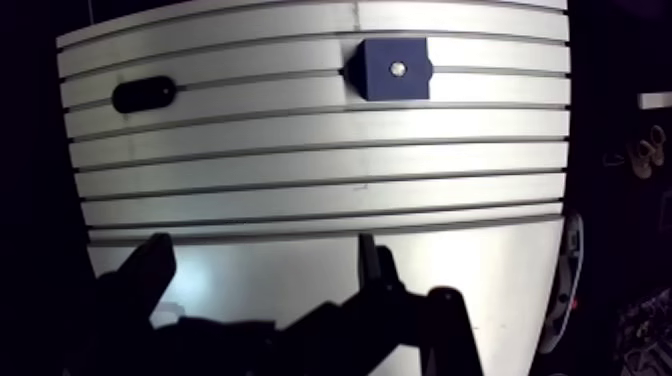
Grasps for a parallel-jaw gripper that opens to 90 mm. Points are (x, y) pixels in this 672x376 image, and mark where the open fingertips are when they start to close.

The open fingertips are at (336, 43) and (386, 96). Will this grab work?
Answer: No

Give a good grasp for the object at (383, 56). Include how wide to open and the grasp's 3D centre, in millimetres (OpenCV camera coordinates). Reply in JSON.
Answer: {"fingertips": [[384, 34], [389, 105]], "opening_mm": 90, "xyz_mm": [67, -157, 447]}

